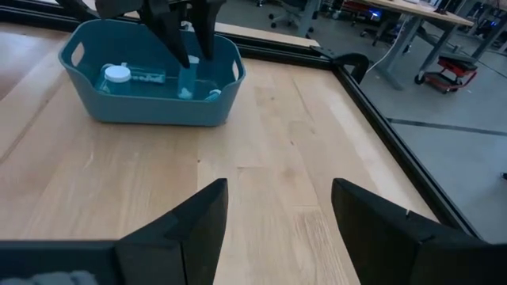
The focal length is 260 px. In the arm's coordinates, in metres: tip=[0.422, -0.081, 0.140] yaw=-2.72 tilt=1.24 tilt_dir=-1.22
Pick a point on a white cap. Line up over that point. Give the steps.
White cap: pixel (116, 74)
Spot straight below the gripper: below the picture
Gap right in the picture ≈ -0.156 m
Gap up in the picture ≈ 0.202 m
Picture right, in the arm's axes = (cos(yaw), sin(yaw)) = (cos(-2.72), sin(-2.72)) = (-0.912, -0.409)
Picture up, in the arm's axes = (-sin(yaw), cos(yaw)) = (0.409, -0.912)
Move = gap right · picture right + gap up · picture up = -0.156 · (-0.912, -0.409) + 0.202 · (0.409, -0.912) = (0.225, -0.120) m
New position = tip + move = (0.422, -0.081) + (0.225, -0.120) = (0.647, -0.201) m
Length of the move = √(0.225² + (-0.120)²) = 0.255 m
Lined up before the move (within 0.02 m)? 0.255 ≥ 0.02, so no
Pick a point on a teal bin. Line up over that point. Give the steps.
Teal bin: pixel (119, 42)
Spot straight below the gripper: below the picture
Gap right in the picture ≈ -0.192 m
Gap up in the picture ≈ 0.300 m
Picture right, in the arm's axes = (cos(yaw), sin(yaw)) = (cos(-2.72), sin(-2.72)) = (-0.912, -0.409)
Picture up, in the arm's axes = (-sin(yaw), cos(yaw)) = (0.409, -0.912)
Move = gap right · picture right + gap up · picture up = -0.192 · (-0.912, -0.409) + 0.300 · (0.409, -0.912) = (0.298, -0.195) m
New position = tip + move = (0.422, -0.081) + (0.298, -0.195) = (0.720, -0.276) m
Length of the move = √(0.298² + (-0.195)²) = 0.356 m
Lined up before the move (within 0.02 m)? 0.356 ≥ 0.02, so no
